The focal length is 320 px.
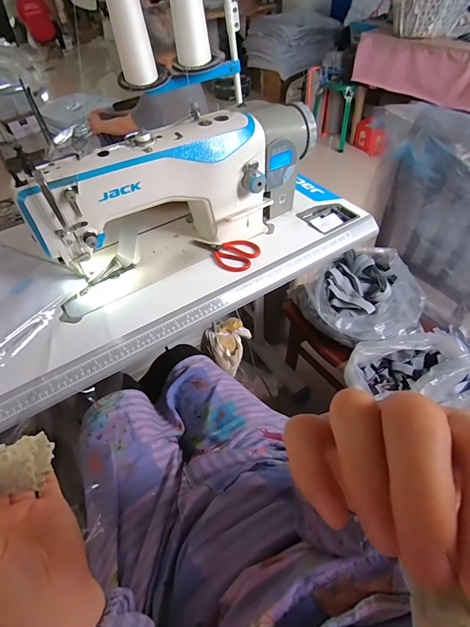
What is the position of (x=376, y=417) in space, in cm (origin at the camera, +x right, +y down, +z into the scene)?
(5.3, 3.9, 12.1)

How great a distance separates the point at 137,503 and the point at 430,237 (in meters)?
0.96

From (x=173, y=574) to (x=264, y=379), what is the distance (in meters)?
0.88

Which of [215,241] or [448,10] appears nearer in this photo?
[215,241]

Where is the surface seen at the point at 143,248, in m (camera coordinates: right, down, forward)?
(-0.207, -0.146, 0.730)

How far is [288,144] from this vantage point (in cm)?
64.3

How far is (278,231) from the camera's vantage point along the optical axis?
2.474 ft

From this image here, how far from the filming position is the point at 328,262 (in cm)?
93.6

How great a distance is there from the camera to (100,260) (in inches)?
27.31

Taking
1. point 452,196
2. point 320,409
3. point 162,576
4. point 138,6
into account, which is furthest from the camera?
point 320,409

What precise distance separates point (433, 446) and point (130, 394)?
0.60 meters

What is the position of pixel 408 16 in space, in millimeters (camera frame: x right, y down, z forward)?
(1013, -1732, 1884)

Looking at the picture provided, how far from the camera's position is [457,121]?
2.504 feet

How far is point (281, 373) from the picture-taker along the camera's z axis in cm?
130.3

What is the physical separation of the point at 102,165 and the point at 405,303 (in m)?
0.75

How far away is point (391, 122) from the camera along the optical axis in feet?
2.99

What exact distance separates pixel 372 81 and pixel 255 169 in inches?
85.43

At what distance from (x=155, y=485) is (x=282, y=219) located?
2.034 ft

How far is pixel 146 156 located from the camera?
535 mm

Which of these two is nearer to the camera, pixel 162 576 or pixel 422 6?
pixel 162 576

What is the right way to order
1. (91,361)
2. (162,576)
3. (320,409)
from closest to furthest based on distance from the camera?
1. (162,576)
2. (91,361)
3. (320,409)

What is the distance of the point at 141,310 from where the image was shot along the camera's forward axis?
62.2 centimetres

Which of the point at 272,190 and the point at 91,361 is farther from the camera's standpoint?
the point at 272,190
